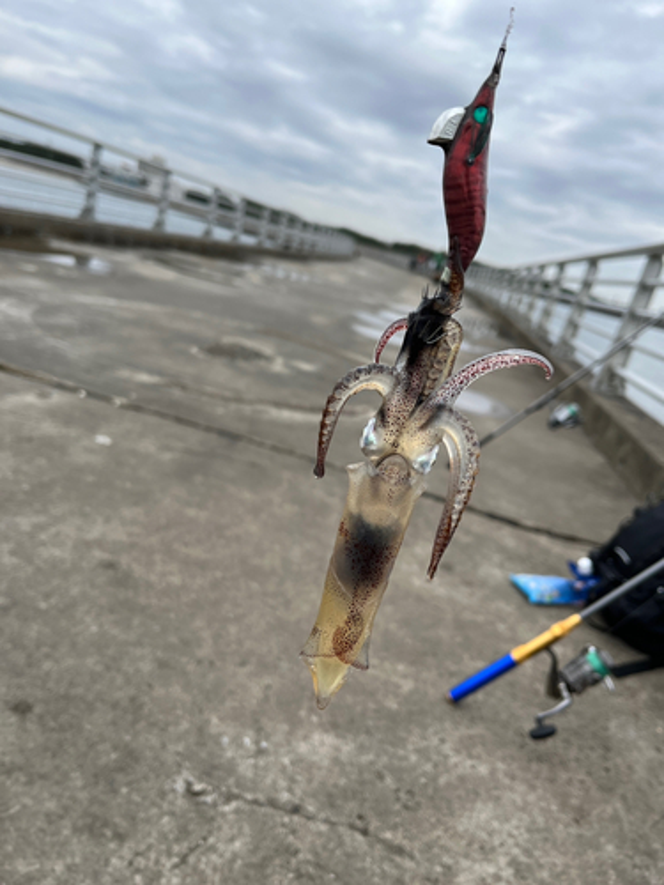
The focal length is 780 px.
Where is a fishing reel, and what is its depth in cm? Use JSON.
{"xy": [572, 684], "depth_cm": 85.7}
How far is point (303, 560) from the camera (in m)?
1.099
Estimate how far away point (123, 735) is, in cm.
76.0
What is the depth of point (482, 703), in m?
0.909
